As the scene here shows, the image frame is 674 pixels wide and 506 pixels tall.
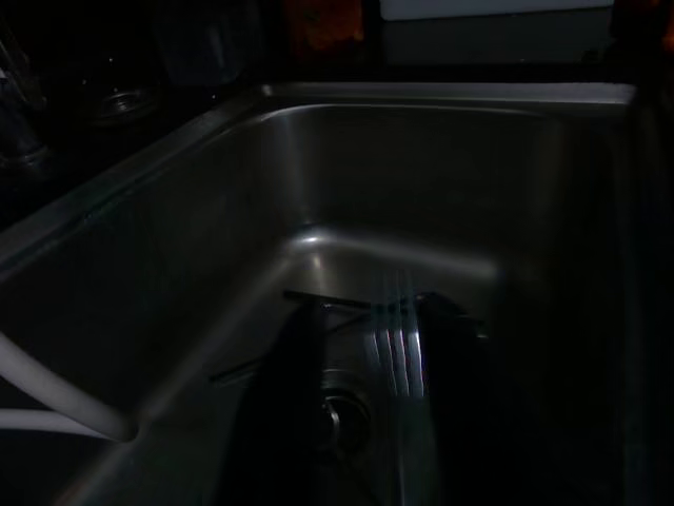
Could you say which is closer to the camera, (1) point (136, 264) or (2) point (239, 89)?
(1) point (136, 264)

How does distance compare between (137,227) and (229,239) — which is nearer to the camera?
(137,227)

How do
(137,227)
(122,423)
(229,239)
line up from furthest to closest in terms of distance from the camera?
(229,239) → (137,227) → (122,423)

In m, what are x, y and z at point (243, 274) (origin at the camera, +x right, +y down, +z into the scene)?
(-0.111, 0.028, 0.494)

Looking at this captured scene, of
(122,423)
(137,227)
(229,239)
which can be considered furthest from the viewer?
(229,239)

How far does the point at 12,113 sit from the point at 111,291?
0.490 feet

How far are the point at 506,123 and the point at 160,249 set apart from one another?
342mm

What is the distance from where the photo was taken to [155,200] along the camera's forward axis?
38.0cm

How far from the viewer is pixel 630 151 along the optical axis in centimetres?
30.8

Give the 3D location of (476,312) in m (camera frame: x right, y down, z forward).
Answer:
(0.143, 0.065, 0.448)

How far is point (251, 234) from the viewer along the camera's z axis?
49.6 cm

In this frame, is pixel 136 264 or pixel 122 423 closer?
pixel 122 423

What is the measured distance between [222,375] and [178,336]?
0.06m

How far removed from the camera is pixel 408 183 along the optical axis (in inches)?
18.89

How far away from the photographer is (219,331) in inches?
18.09

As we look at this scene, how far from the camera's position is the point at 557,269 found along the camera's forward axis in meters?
0.42

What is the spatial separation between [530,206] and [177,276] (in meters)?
0.36

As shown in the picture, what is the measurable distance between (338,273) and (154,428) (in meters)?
0.25

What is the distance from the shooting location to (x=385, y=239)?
52.4 centimetres

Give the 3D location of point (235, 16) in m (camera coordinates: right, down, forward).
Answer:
(-0.116, -0.259, 0.472)

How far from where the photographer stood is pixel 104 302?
35.0 centimetres

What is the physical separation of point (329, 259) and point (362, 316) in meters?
0.10

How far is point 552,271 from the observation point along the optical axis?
430mm
